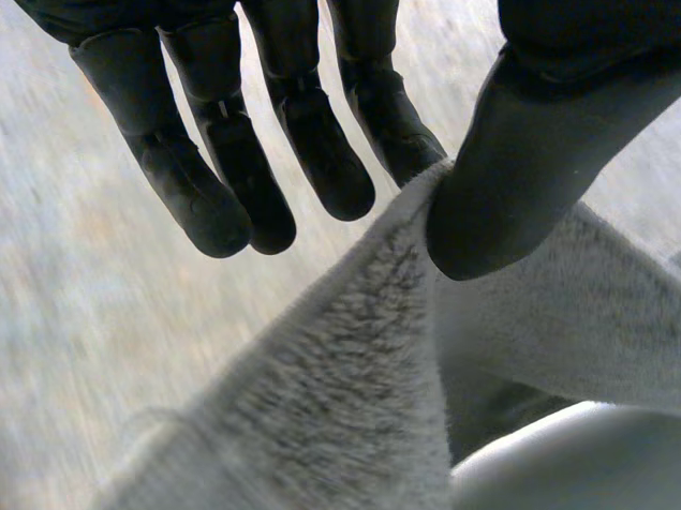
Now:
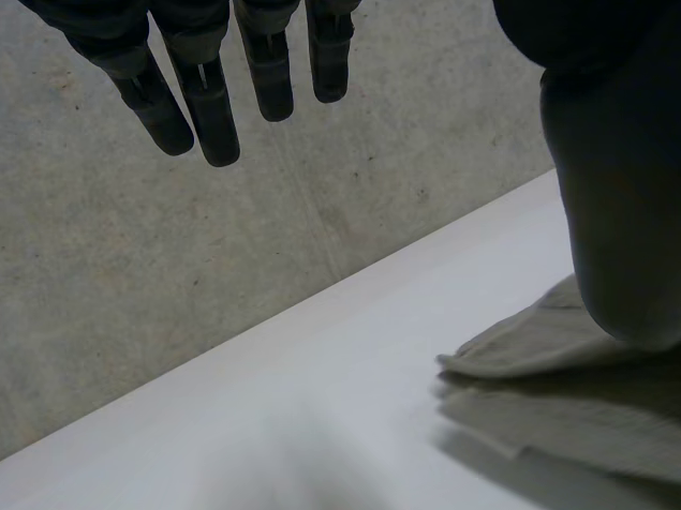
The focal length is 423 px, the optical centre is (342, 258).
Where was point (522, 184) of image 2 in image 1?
out of view
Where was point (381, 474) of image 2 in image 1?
out of view
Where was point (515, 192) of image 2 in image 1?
out of view
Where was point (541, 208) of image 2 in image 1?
out of view
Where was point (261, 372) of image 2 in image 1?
out of view
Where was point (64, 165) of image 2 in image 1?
hidden
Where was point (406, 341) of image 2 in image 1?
out of view
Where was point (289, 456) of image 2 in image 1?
out of view
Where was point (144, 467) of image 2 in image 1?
out of view
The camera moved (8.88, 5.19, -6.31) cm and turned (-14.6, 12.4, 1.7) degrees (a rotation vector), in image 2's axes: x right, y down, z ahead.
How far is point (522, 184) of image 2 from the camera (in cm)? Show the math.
Same point in image 1: out of view, so can't triangulate
Depth: about 86.1 cm
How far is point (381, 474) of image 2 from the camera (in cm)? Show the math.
Same point in image 1: out of view, so can't triangulate
Depth: about 26.6 cm
